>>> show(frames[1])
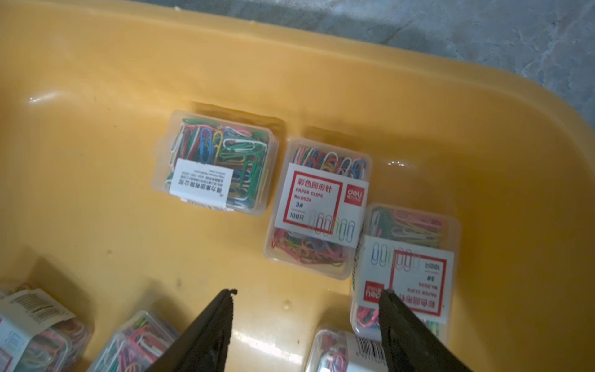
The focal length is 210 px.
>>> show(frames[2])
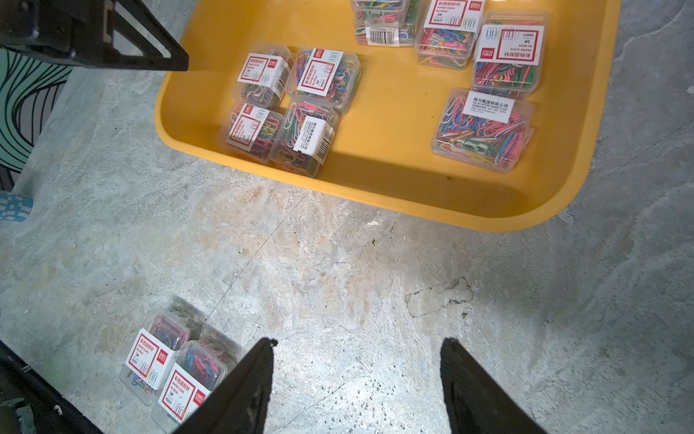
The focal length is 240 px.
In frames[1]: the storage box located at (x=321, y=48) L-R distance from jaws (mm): right 6
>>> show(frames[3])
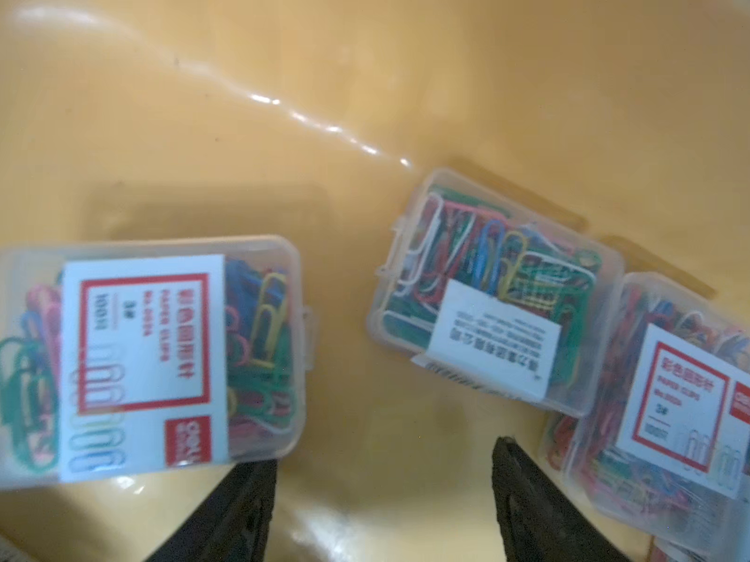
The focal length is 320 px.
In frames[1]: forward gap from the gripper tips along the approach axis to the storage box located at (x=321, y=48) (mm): 28
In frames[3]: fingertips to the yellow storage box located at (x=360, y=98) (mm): left 7, up 91, forward 46
